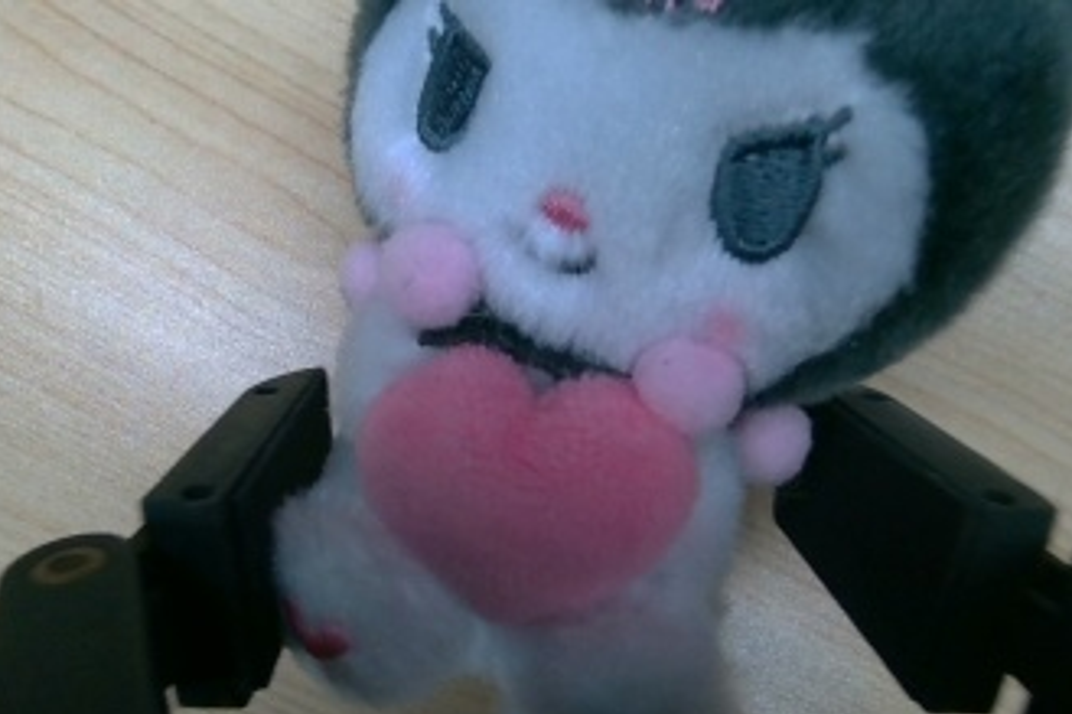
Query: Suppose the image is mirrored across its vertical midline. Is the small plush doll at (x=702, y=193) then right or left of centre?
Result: left
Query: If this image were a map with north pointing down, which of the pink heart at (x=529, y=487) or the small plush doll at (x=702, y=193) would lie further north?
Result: the pink heart
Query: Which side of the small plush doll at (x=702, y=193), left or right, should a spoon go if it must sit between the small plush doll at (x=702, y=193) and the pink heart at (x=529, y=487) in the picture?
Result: left
